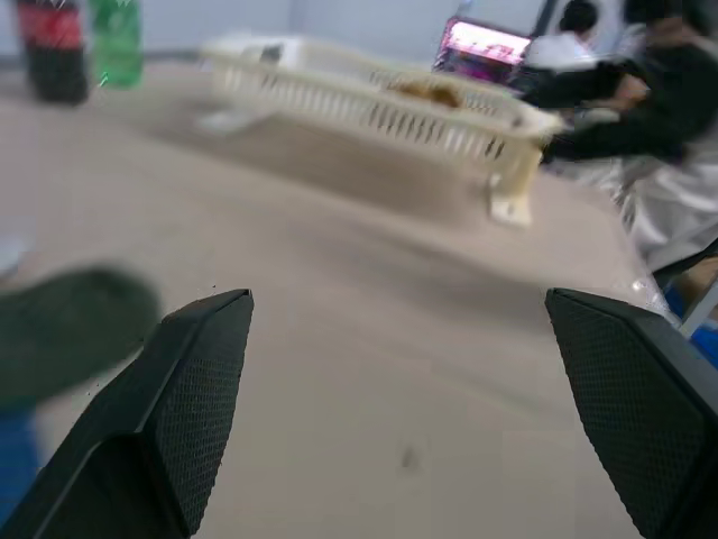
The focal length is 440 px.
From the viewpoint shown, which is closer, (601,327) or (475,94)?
(601,327)

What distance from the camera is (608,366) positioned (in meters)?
0.08

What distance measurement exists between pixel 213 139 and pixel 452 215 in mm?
274

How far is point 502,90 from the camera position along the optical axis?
536mm

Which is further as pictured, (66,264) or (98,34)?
(98,34)

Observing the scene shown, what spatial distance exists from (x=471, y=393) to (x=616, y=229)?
38.9 centimetres

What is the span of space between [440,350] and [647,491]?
0.20 m

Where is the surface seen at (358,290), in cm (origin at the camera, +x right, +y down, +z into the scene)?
(-0.1, 1.3, 30.3)

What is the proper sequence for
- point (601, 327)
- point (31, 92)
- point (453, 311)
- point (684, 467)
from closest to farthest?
point (684, 467) → point (601, 327) → point (453, 311) → point (31, 92)

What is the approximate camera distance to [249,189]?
1.342ft

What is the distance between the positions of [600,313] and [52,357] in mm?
221

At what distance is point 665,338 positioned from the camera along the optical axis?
6.9 centimetres

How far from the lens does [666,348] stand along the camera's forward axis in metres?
0.07

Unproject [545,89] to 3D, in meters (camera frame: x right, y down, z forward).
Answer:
(0.170, -0.167, 0.403)

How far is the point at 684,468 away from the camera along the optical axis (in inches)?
2.36

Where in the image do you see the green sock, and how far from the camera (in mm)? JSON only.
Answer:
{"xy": [68, 325], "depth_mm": 217}

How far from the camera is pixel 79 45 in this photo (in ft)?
1.48

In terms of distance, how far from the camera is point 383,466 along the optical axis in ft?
0.63
